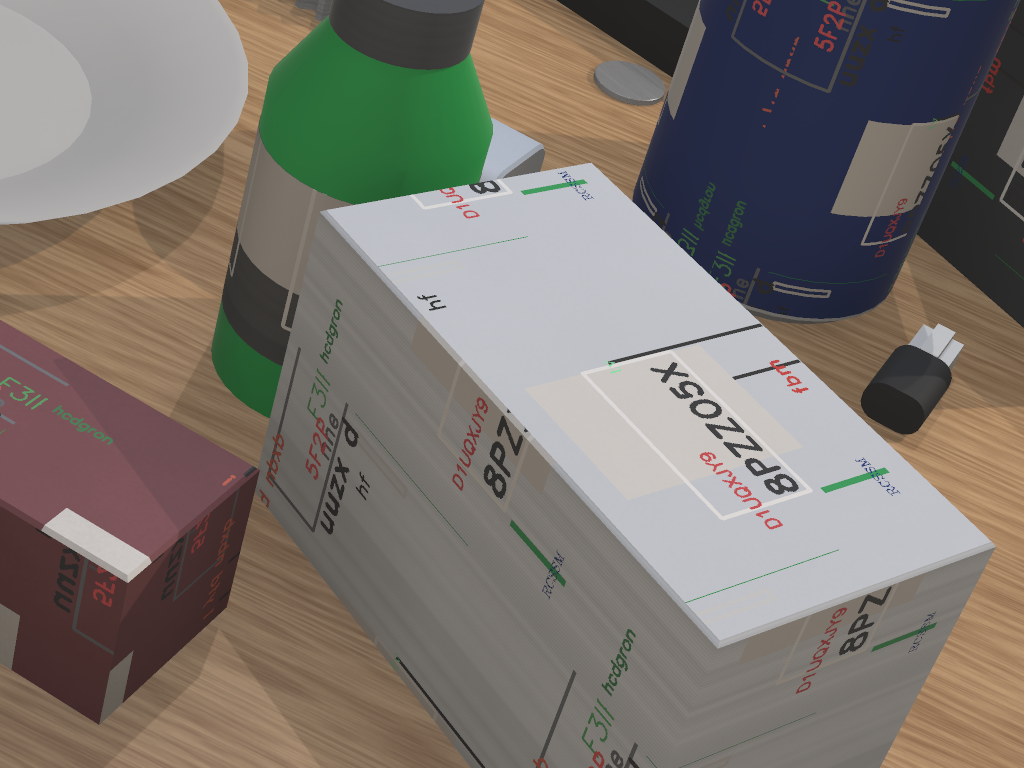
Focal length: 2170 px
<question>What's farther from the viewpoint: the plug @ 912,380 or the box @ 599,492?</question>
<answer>the plug</answer>
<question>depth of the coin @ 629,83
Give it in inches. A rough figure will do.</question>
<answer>25 inches</answer>
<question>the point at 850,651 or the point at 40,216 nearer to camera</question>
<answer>the point at 850,651</answer>
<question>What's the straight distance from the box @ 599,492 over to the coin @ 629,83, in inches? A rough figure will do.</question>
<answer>11 inches</answer>
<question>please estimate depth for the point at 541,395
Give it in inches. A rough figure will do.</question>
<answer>15 inches</answer>
